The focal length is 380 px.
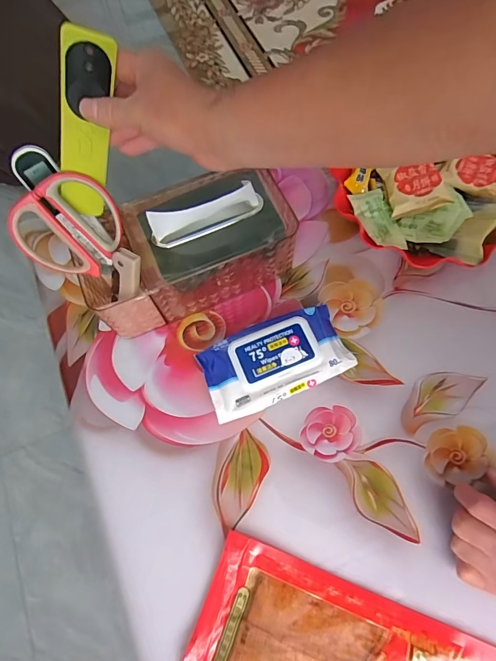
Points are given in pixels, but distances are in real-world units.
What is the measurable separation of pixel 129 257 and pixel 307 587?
35.4 centimetres

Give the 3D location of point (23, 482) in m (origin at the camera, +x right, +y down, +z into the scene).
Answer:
(-0.485, 0.328, 0.819)

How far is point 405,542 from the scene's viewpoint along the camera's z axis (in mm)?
369

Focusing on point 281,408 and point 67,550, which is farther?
point 67,550

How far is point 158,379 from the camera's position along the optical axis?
439 millimetres

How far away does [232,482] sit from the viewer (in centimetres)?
39.7

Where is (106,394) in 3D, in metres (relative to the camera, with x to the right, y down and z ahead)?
(-0.161, 0.073, 0.431)

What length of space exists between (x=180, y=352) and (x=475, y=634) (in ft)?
1.277

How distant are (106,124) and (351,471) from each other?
39.6cm

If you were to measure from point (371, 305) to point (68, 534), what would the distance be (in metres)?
0.748

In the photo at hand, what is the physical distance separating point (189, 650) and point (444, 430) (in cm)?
32.7

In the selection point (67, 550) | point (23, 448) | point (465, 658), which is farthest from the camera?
point (23, 448)

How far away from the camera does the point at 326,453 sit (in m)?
0.403

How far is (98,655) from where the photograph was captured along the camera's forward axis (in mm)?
698

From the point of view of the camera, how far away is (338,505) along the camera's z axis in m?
0.386

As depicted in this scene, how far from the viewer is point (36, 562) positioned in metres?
0.760

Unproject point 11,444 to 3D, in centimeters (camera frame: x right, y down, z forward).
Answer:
(-53.2, 25.7, 85.4)

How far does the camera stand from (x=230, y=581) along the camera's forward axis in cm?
35.7

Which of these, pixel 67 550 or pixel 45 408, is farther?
pixel 45 408

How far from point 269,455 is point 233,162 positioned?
0.288 meters

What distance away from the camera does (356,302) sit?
18.21 inches

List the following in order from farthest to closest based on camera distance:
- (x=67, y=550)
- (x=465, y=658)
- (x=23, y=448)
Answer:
(x=23, y=448)
(x=67, y=550)
(x=465, y=658)

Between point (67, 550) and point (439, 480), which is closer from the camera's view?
point (439, 480)
